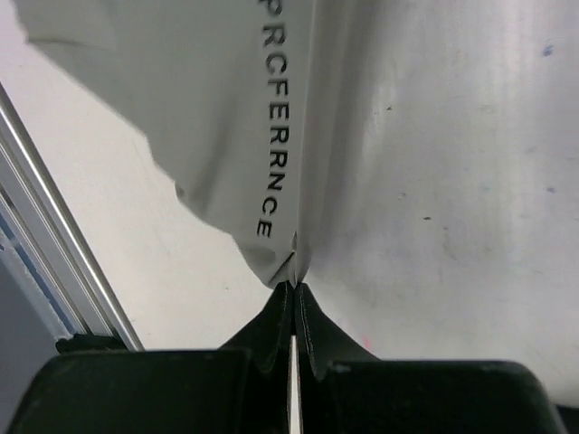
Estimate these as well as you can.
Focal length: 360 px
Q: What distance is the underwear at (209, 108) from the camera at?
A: about 14.2 cm
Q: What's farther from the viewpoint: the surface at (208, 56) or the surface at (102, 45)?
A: the surface at (102, 45)
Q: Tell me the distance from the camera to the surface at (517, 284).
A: about 14.3 cm
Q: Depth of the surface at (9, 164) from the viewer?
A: about 21.4 cm
